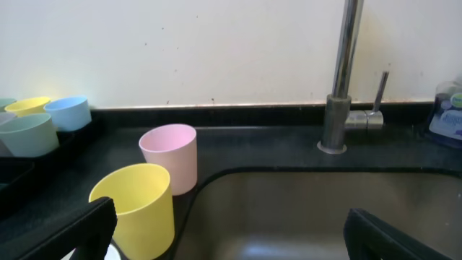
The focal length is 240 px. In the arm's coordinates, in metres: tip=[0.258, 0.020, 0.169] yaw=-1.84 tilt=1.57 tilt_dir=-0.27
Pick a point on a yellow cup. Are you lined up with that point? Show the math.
Yellow cup: pixel (135, 185)
Where the gripper would land, going straight down: below the picture
Gap right in the picture ≈ -0.121 m
Gap up in the picture ≈ 0.139 m
Picture right, in the arm's axes = (cos(yaw), sin(yaw)) = (cos(-1.84), sin(-1.84)) = (-0.266, -0.964)
Picture up, in the arm's axes = (-sin(yaw), cos(yaw)) = (0.964, -0.266)
Move = gap right * picture right + gap up * picture up = -0.121 * (-0.266, -0.964) + 0.139 * (0.964, -0.266) = (0.166, 0.080) m
New position = tip + move = (0.258, 0.020) + (0.166, 0.080) = (0.424, 0.100) m
Length of the move = sqrt(0.166^2 + 0.080^2) = 0.184 m
Lined up (within 0.02 m)? 0.184 >= 0.02, so no
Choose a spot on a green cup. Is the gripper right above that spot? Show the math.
Green cup: pixel (27, 132)
Where the gripper would land, going straight down: below the picture
Gap right in the picture ≈ -0.334 m
Gap up in the picture ≈ 0.253 m
Picture right, in the arm's axes = (cos(yaw), sin(yaw)) = (cos(-1.84), sin(-1.84)) = (-0.266, -0.964)
Picture up, in the arm's axes = (-sin(yaw), cos(yaw)) = (0.964, -0.266)
Move = gap right * picture right + gap up * picture up = -0.334 * (-0.266, -0.964) + 0.253 * (0.964, -0.266) = (0.333, 0.255) m
New position = tip + move = (0.258, 0.020) + (0.333, 0.255) = (0.591, 0.275) m
Length of the move = sqrt(0.333^2 + 0.255^2) = 0.419 m
Lined up (within 0.02 m)? 0.419 >= 0.02, so no
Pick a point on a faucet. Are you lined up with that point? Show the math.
Faucet: pixel (342, 119)
Where the gripper would land, going straight down: below the picture
Gap right in the picture ≈ 0.165 m
Gap up in the picture ≈ 0.274 m
Picture right, in the arm's axes = (cos(yaw), sin(yaw)) = (cos(-1.84), sin(-1.84)) = (-0.266, -0.964)
Picture up, in the arm's axes = (-sin(yaw), cos(yaw)) = (0.964, -0.266)
Move = gap right * picture right + gap up * picture up = 0.165 * (-0.266, -0.964) + 0.274 * (0.964, -0.266) = (0.220, -0.232) m
New position = tip + move = (0.258, 0.020) + (0.220, -0.232) = (0.478, -0.212) m
Length of the move = sqrt(0.220^2 + (-0.232)^2) = 0.320 m
Lined up (within 0.02 m)? 0.320 >= 0.02, so no
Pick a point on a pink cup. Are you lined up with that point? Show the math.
Pink cup: pixel (167, 143)
Where the gripper would land, going straight down: below the picture
Gap right in the picture ≈ -0.102 m
Gap up in the picture ≈ 0.220 m
Picture right, in the arm's axes = (cos(yaw), sin(yaw)) = (cos(-1.84), sin(-1.84)) = (-0.266, -0.964)
Picture up, in the arm's axes = (-sin(yaw), cos(yaw)) = (0.964, -0.266)
Move = gap right * picture right + gap up * picture up = -0.102 * (-0.266, -0.964) + 0.220 * (0.964, -0.266) = (0.239, 0.040) m
New position = tip + move = (0.258, 0.020) + (0.239, 0.040) = (0.497, 0.060) m
Length of the move = sqrt(0.239^2 + 0.040^2) = 0.242 m
Lined up (within 0.02 m)? 0.242 >= 0.02, so no
